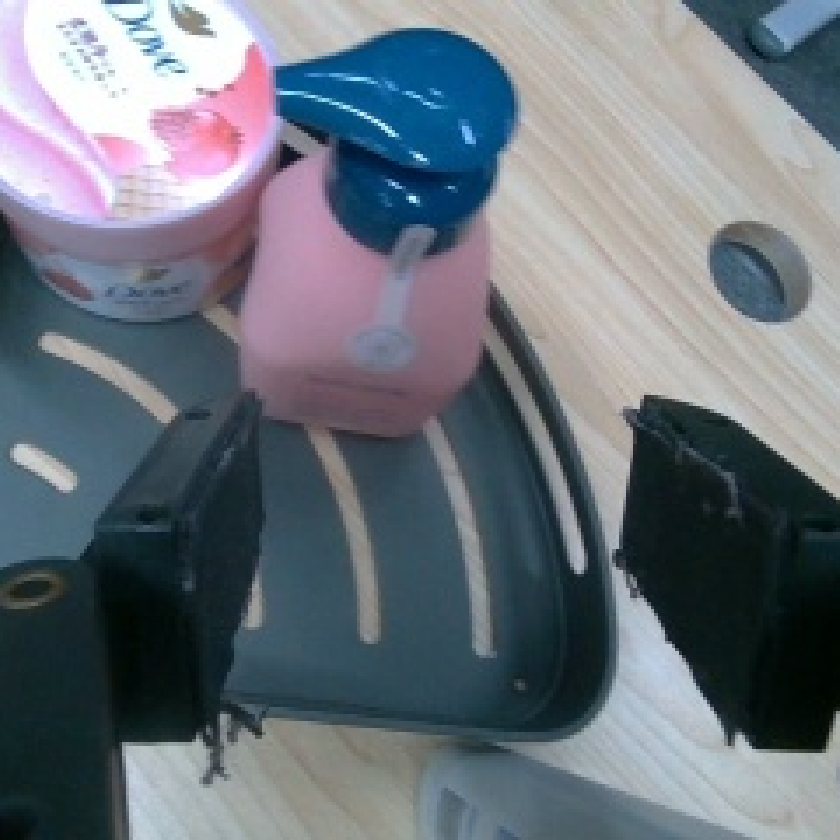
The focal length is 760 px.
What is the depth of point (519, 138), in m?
0.328
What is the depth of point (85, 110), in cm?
21.7
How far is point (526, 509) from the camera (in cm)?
27.6
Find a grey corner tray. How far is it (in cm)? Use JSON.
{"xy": [428, 624], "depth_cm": 26.1}
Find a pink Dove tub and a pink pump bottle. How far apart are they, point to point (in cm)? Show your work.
Pink Dove tub: pixel (110, 92), depth ≈ 21.9 cm
Pink pump bottle: pixel (369, 285), depth ≈ 18.2 cm
Gap across the image ≈ 9.8 cm
Depth gap = 21.9 - 18.2 = 3.7 cm
Distance = √(gap across the image² + depth gap²) = √(9.8² + 3.7²) = 10.5 cm
